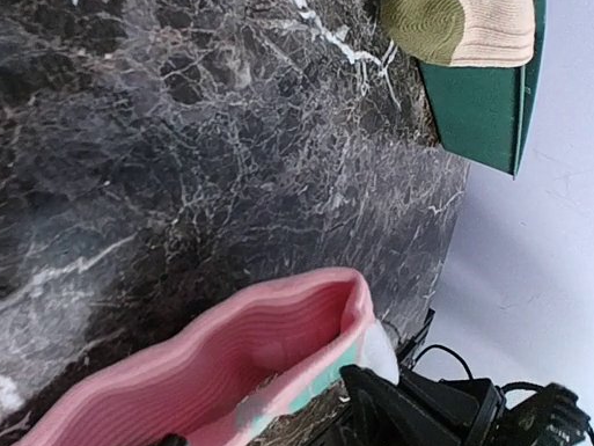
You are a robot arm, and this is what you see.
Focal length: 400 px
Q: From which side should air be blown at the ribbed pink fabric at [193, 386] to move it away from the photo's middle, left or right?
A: Right.
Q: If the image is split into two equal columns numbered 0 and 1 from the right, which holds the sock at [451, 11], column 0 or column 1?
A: Column 0.
